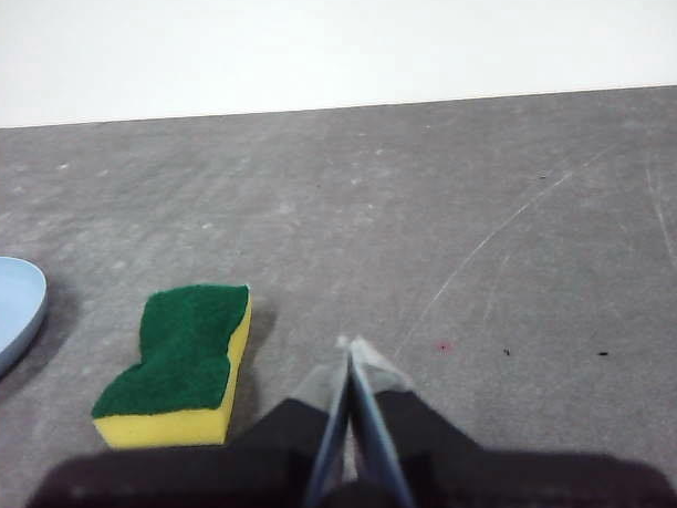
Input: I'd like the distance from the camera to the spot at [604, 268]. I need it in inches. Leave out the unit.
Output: 13.7
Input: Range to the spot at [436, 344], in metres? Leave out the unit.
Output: 0.307
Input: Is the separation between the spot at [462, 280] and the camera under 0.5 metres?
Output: yep
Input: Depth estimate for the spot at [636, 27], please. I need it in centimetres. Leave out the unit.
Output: 63.7
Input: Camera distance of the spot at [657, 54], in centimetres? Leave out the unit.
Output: 65.0
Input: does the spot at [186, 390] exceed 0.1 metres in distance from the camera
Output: yep
